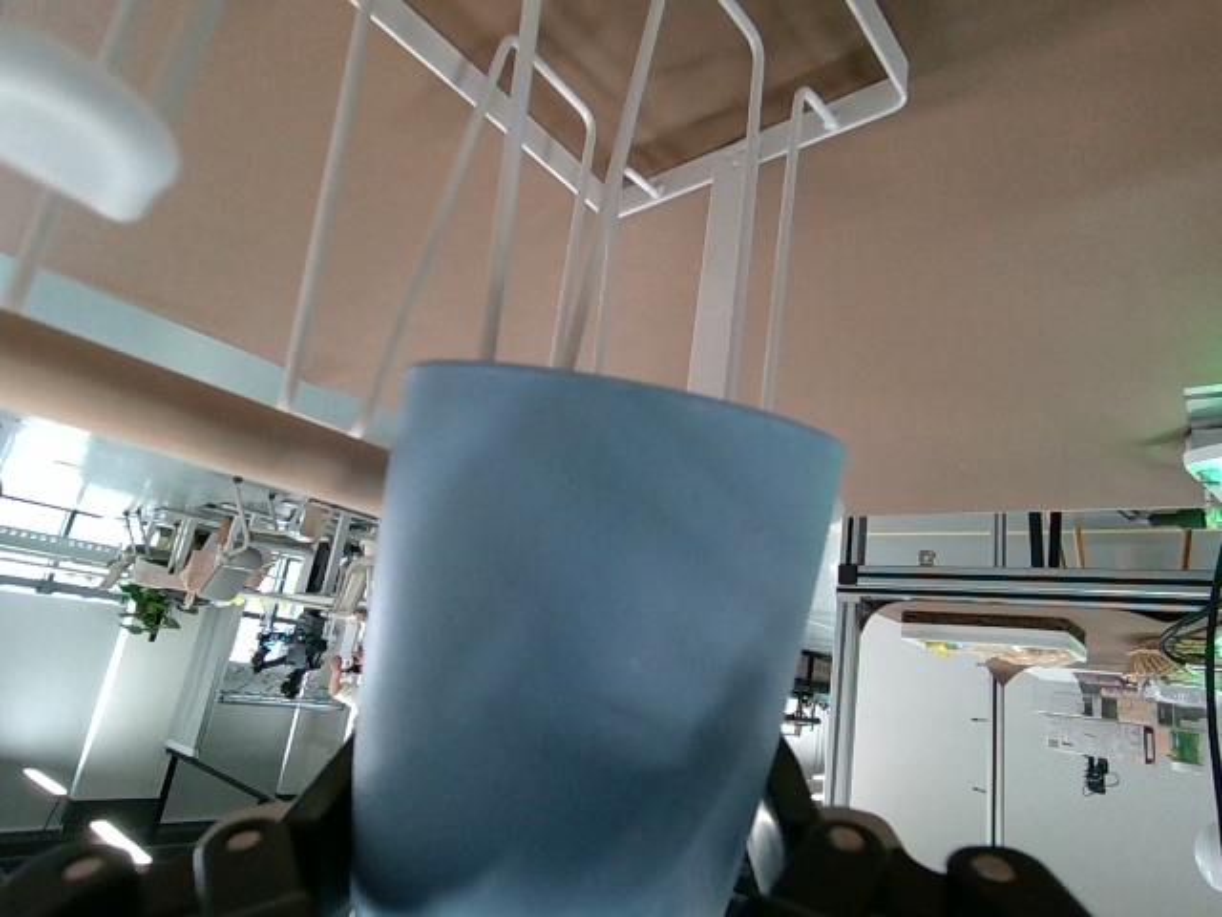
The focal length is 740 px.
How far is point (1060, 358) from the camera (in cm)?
40.2
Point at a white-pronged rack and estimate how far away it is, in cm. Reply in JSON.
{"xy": [726, 249], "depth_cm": 26.3}
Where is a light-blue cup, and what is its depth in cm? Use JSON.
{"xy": [583, 669], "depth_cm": 9.7}
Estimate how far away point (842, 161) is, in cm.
28.0
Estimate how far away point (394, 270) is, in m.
0.41
